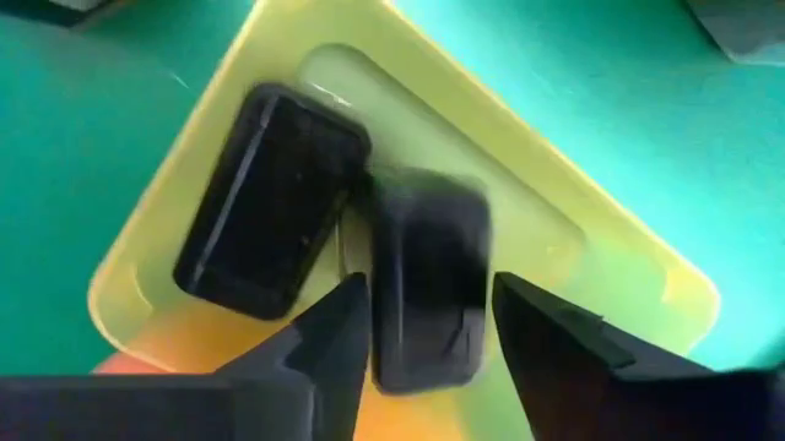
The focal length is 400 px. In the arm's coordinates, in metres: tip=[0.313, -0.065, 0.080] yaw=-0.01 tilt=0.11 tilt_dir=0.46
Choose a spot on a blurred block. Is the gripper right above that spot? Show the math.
Blurred block: at (422, 305)
Spot straight below the gripper: (436, 289)
Gap right in the picture ≈ -0.004 m
Gap up in the picture ≈ -0.002 m
Picture right, in the arm's axes = (cos(yaw), sin(yaw)) = (cos(-0.01), sin(-0.01)) = (1.000, -0.010)
Picture up, in the arm's axes = (-sin(yaw), cos(yaw)) = (0.010, 1.000)
Move = gap right · picture right + gap up · picture up = -0.004 · (1.000, -0.010) + (-0.002) · (0.010, 1.000) = (-0.004, -0.002) m
Target = tip + move = (0.313, -0.065) + (-0.004, -0.002) = (0.309, -0.067) m
Length of the move = √((-0.004)² + (-0.002)²) = 0.004 m
Lined up (within 0.02 m)? 0.004 < 0.02, so yes
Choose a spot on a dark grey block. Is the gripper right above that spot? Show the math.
Dark grey block: at (422, 276)
Spot straight below the gripper: (436, 289)
Gap right in the picture ≈ -0.004 m
Gap up in the picture ≈ 0.006 m
Picture right, in the arm's axes = (cos(yaw), sin(yaw)) = (cos(-0.01), sin(-0.01)) = (1.000, -0.010)
Picture up, in the arm's axes = (-sin(yaw), cos(yaw)) = (0.010, 1.000)
Move = gap right · picture right + gap up · picture up = -0.004 · (1.000, -0.010) + 0.006 · (0.010, 1.000) = (-0.004, 0.006) m
Target = tip + move = (0.313, -0.065) + (-0.004, 0.006) = (0.309, -0.059) m
Length of the move = √((-0.004)² + 0.006²) = 0.007 m
Lined up (within 0.02 m)? 0.007 < 0.02, so yes
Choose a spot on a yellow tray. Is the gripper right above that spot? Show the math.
Yellow tray: at (589, 210)
Spot straight below the gripper: (436, 289)
Gap right in the picture ≈ 0.099 m
Gap up in the picture ≈ -0.005 m, after correcting for the viewing angle (in raw pixels, the point is above the landing spot)
Picture right, in the arm's axes = (cos(yaw), sin(yaw)) = (cos(-0.01), sin(-0.01)) = (1.000, -0.010)
Picture up, in the arm's axes = (-sin(yaw), cos(yaw)) = (0.010, 1.000)
Move = gap right · picture right + gap up · picture up = 0.099 · (1.000, -0.010) + (-0.005) · (0.010, 1.000) = (0.099, -0.006) m
Target = tip + move = (0.313, -0.065) + (0.099, -0.006) = (0.412, -0.071) m
Length of the move = √(0.099² + (-0.006)²) = 0.099 m
Lined up (within 0.02 m)? 0.099 ≥ 0.02, so no
